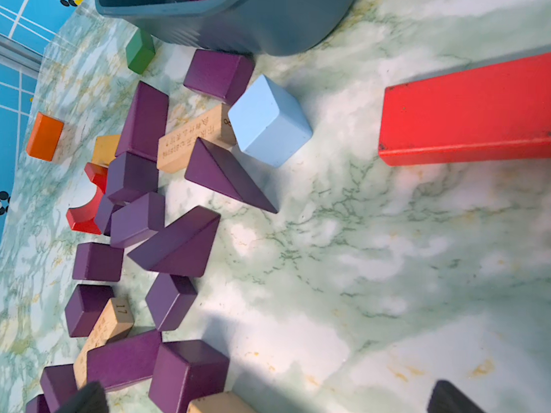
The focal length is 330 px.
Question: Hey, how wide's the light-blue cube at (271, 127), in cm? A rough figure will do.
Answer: 4 centimetres

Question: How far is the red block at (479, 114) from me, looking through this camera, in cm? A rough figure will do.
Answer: 12 centimetres

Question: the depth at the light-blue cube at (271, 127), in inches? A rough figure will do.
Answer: 7 inches

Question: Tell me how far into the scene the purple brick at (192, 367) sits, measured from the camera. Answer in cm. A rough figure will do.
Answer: 17 centimetres

